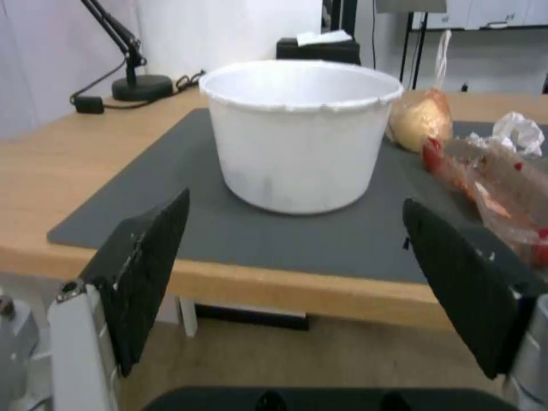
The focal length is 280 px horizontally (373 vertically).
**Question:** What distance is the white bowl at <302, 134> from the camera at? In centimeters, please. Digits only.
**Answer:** 25.3

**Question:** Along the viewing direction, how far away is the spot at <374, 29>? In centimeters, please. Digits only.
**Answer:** 257.3

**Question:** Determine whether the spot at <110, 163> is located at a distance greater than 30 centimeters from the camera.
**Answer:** Yes

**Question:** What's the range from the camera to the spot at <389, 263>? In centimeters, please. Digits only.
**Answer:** 24.4

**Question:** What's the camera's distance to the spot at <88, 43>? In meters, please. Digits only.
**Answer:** 0.868

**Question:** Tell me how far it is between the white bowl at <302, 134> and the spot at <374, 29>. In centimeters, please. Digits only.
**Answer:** 276.5

